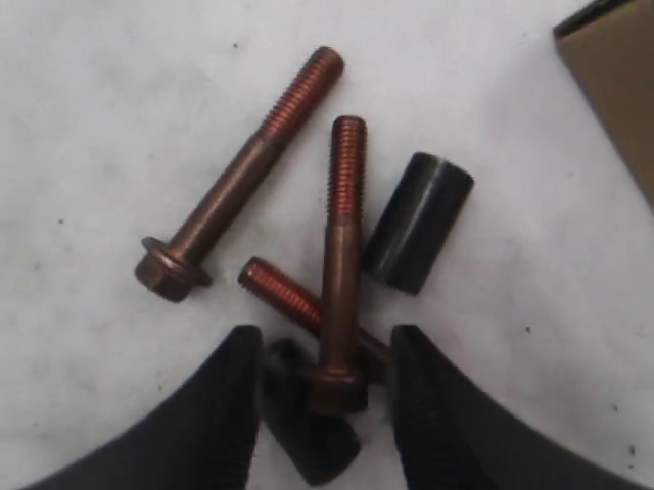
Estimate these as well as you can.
The z-distance from the camera to the spot at x=426, y=250 is 12.3 centimeters.
The actual distance between the black sleeve seen at x=419, y=224 and the spot at x=426, y=250 is close to 0.7 centimeters.
The black sleeve seen at x=419, y=224 lies at roughly 12.2 centimeters from the camera.
